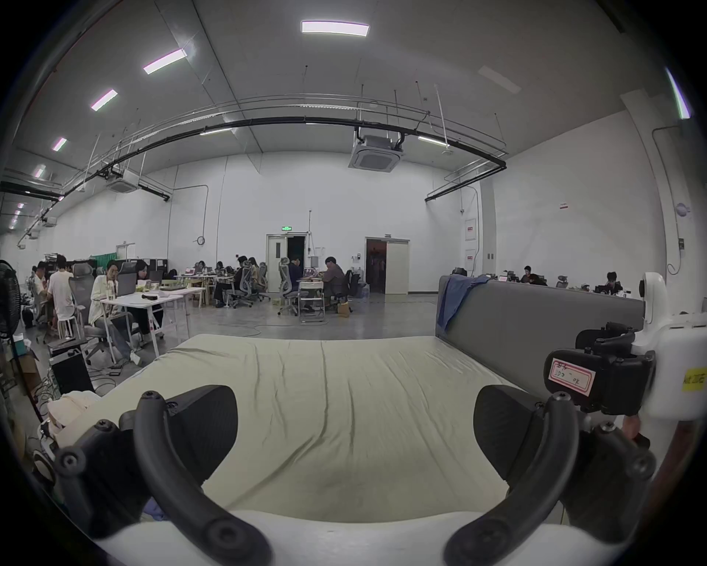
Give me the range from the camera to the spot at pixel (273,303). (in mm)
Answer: 5299 millimetres
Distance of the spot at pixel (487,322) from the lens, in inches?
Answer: 41.2 inches
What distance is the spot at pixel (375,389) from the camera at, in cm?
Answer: 89.0 centimetres
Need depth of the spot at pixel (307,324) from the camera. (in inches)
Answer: 143.7 inches
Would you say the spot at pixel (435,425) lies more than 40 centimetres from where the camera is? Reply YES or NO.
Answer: YES
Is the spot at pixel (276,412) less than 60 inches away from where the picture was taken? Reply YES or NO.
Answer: YES
